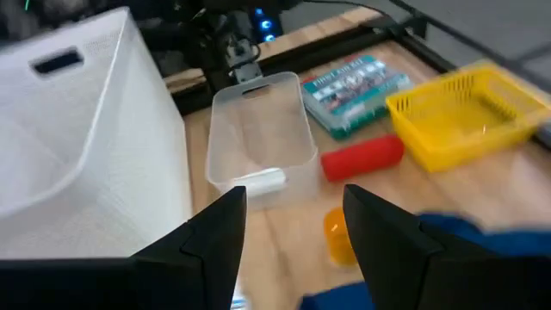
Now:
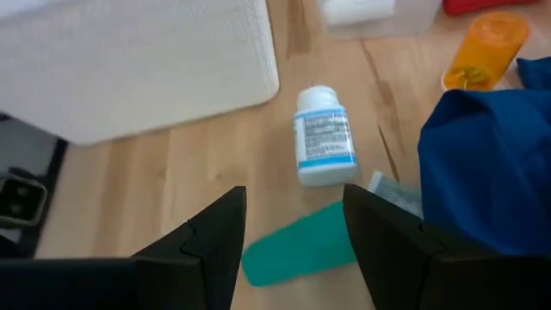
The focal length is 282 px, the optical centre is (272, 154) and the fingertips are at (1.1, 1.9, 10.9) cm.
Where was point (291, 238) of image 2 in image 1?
out of view
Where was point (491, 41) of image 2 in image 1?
[339, 231]
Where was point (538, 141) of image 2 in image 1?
out of view
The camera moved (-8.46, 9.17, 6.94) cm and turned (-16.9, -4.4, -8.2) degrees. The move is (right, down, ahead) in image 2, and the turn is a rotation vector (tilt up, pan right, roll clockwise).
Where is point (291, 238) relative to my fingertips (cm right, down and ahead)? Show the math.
In image 1: out of view, so can't triangulate
Estimated depth ≈ 22.9 cm
Right of the camera = (x - centre x) × depth / focal length = (291 - 272) × 22.9 / 282 = 1.5 cm
Down from the camera = (y - centre y) × depth / focal length = (238 - 154) × 22.9 / 282 = 6.8 cm
From the fingertips = (right, down, depth) - fingertips = (1.5, 6.8, 22.9) - (1.1, 1.9, 10.9) = (0.4, 4.9, 12.0) cm
Would the fingertips close on that exact spot? no
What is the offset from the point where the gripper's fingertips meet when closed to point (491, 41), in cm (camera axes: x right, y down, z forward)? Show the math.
In image 1: (339, 231)
Lens distortion: small
Corrected for the turn = (339, 231) rotated by (16.9, 4.4, 8.2) degrees = (354, 157)
Shift in x = 354 - 491 = -137 px
Pixels from centre = 354 - 272 = 82 px
Depth = (focal length × move right - pixels from centre × move ahead) / shift = (282 × (-8.46) - 82 × 6.94) / (-137) = (-2385.72 - 569.08) / (-137) = -2954.8 / (-137) = 21.6 cm
Right of the camera ≈ 17.0 cm
Down from the camera ≈ -8.8 cm
From the fingertips = (right, down, depth) - fingertips = (17.0, -8.8, 21.6) - (1.1, 1.9, 10.9) = (15.9, -10.7, 10.7) cm
Would the fingertips close on that exact spot? no
